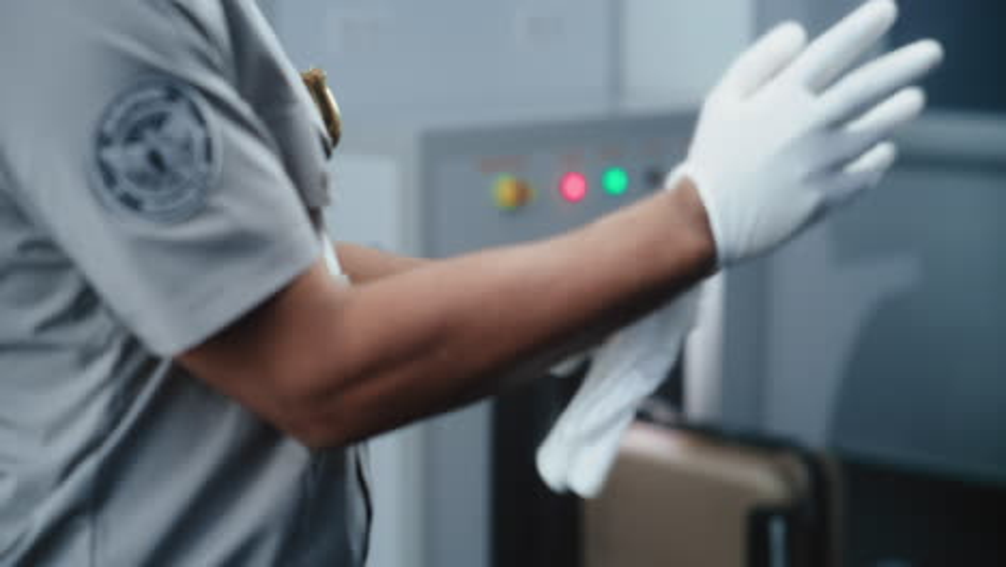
**Question:** is the shoulder patch thinner than 0.1 m across
Return a boolean.
**Answer:** True

**Question:** hey which is further back, the gold pin on chest or the shoulder patch
**Answer:** The gold pin on chest

